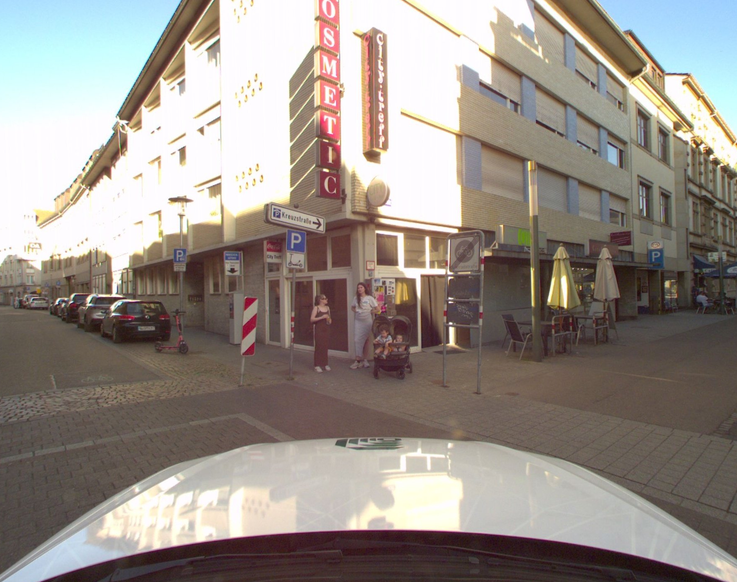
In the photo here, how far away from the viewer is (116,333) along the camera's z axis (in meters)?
13.1

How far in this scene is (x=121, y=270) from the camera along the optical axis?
2746 centimetres

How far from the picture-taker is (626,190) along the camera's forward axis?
19414 mm

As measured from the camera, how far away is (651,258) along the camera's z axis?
2177 cm

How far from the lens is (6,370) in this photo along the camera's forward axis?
8.30 meters

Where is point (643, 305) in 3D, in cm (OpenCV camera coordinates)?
(1607, 85, 2397)

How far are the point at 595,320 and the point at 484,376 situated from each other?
211 inches

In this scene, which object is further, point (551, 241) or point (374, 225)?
point (551, 241)

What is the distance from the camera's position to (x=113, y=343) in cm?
1327

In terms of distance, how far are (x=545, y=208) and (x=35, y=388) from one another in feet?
47.4

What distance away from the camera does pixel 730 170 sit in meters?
36.9

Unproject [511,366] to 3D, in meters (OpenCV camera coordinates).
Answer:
(2.93, 1.53, 8.41)

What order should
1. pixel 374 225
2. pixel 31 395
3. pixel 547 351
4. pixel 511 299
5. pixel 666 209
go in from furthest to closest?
pixel 666 209
pixel 511 299
pixel 547 351
pixel 374 225
pixel 31 395

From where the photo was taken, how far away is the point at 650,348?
10750mm

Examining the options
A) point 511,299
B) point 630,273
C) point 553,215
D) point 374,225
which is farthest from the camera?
point 630,273

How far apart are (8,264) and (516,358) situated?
93853 millimetres

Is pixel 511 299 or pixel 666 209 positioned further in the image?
pixel 666 209

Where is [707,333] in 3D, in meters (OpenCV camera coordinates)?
(11.72, 1.44, 14.20)

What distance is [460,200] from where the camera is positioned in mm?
10844

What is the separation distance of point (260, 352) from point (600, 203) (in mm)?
15682

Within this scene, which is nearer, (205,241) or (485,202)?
(485,202)

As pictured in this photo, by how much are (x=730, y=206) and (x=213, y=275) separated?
4633cm

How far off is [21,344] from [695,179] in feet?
128
